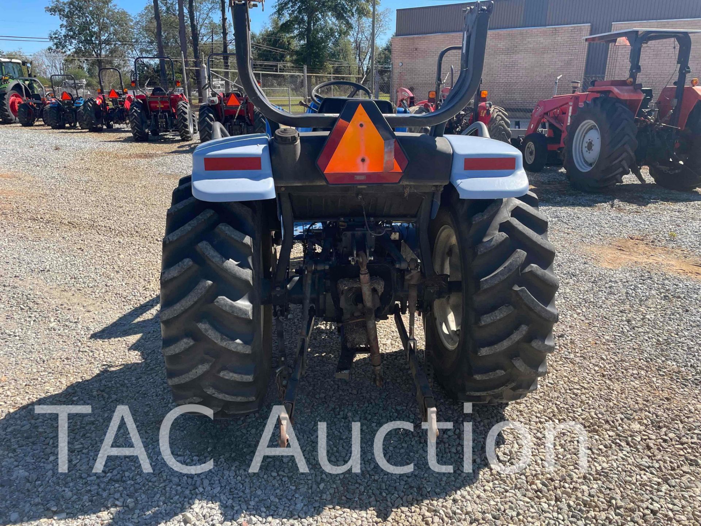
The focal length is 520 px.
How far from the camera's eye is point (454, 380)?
2811 mm

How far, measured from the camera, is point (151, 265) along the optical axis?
542 cm

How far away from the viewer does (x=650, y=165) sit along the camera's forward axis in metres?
9.22

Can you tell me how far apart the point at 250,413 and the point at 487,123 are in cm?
961

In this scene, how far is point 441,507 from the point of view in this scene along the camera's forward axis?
7.57 ft

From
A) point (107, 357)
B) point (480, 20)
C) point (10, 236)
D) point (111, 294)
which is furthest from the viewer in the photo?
point (10, 236)

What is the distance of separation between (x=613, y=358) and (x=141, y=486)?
3.04m

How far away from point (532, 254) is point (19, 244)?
5844 mm

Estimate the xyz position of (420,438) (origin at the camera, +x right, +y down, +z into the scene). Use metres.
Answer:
(0.37, 0.93, 2.75)

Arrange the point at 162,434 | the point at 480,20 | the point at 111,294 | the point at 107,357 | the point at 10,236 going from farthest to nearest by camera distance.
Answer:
the point at 10,236 → the point at 111,294 → the point at 107,357 → the point at 162,434 → the point at 480,20

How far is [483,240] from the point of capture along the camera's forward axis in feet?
8.25

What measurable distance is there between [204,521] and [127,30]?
5621 cm

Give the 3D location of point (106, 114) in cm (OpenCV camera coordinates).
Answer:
(-875, -533, 1864)

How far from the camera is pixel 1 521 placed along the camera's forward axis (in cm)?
218

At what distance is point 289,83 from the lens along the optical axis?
21.4 metres

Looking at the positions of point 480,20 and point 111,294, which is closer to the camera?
point 480,20

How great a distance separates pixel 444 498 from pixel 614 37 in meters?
9.93

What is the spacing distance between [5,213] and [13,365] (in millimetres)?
4913

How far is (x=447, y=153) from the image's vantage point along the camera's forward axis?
2.46m

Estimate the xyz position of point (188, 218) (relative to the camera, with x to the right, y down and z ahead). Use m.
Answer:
(-0.80, -0.22, 2.56)

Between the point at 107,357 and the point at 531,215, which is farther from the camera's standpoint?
the point at 107,357

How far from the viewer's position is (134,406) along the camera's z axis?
119 inches
